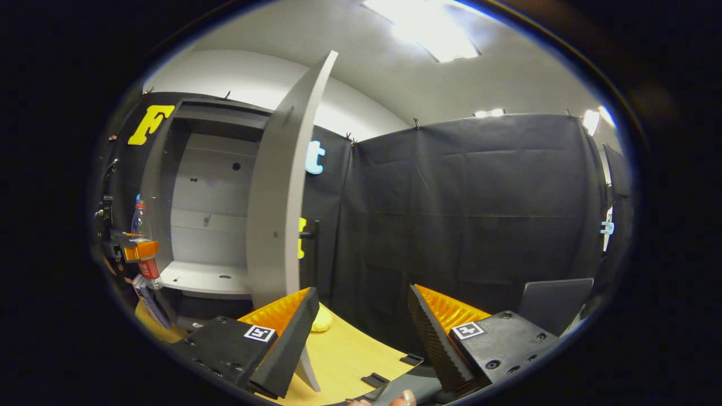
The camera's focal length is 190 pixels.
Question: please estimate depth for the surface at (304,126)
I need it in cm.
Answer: 18.0 cm.

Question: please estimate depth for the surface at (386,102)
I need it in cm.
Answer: 234.6 cm.

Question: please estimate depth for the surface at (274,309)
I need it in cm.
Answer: 9.6 cm.

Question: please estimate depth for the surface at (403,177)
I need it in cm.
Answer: 105.1 cm.

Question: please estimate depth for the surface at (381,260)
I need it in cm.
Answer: 104.5 cm.

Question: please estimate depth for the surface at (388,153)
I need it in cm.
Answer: 115.9 cm.

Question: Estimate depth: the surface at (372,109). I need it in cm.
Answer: 202.7 cm.

